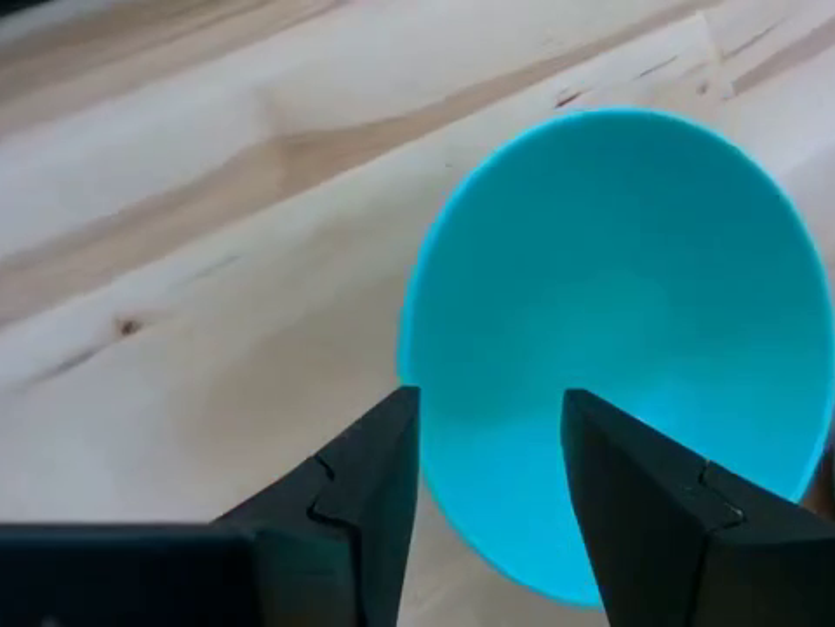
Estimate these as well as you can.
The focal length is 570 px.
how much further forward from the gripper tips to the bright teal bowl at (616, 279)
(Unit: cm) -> 12.1
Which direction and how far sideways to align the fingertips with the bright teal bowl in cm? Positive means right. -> 5.6
